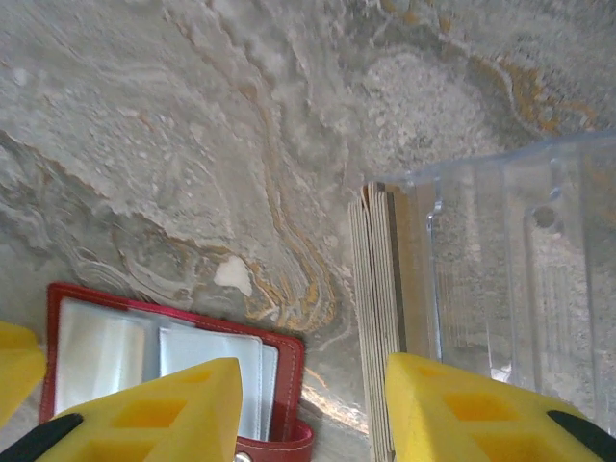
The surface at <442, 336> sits 0.165 meters from the camera.
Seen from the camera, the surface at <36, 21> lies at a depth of 0.217 meters.
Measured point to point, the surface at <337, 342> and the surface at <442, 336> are 0.048 meters apart.
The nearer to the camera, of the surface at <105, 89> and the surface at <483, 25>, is the surface at <483, 25>.
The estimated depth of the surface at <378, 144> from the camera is 0.167 meters.
